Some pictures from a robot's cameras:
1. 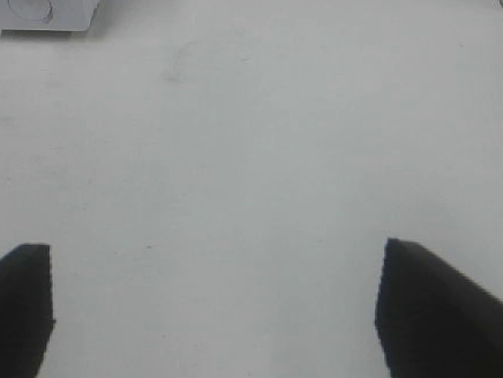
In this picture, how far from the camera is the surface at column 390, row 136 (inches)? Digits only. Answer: 18.3
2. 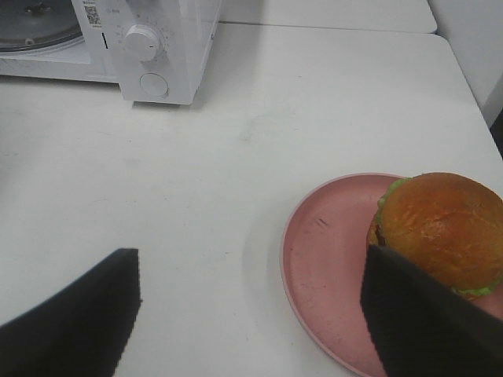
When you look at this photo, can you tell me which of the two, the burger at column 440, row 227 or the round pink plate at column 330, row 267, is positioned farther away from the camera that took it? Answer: round pink plate
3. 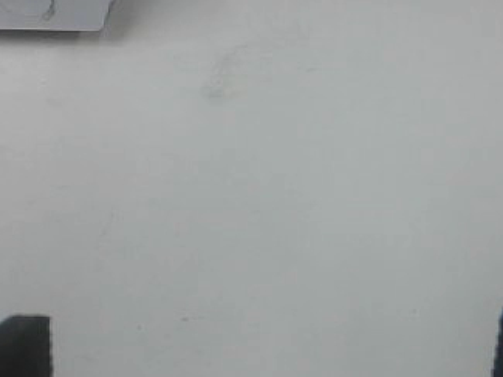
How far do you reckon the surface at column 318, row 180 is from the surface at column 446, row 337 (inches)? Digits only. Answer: 4.7
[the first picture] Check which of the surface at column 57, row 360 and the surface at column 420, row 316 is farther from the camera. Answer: surface at column 57, row 360
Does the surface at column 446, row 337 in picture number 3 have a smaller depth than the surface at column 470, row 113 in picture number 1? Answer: Yes.
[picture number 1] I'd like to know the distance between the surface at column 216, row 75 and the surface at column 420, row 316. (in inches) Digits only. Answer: 16.2
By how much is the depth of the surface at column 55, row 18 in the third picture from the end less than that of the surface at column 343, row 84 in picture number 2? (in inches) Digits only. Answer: 4.0
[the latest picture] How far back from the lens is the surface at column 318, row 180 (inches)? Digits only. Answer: 17.8
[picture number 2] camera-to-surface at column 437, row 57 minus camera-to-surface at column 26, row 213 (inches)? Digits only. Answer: 8.4
